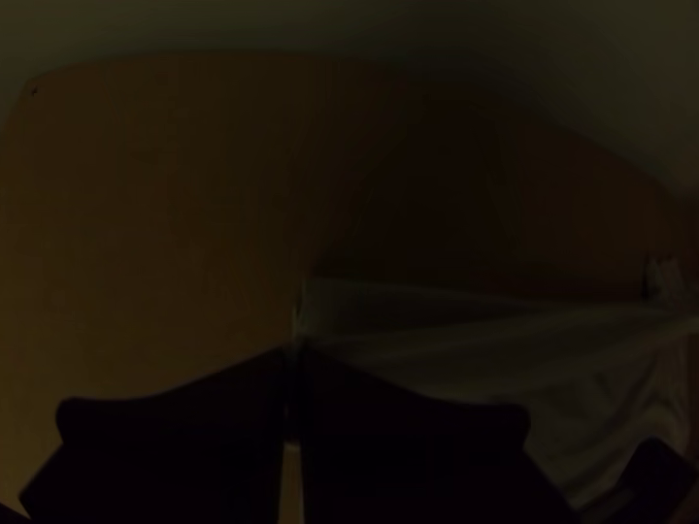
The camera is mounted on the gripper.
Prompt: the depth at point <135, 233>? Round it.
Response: 18cm

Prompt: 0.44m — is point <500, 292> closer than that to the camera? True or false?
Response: True

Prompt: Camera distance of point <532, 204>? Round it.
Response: 27cm

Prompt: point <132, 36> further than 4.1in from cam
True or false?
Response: True

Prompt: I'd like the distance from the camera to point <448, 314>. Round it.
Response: 19cm

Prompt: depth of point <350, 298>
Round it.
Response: 18cm

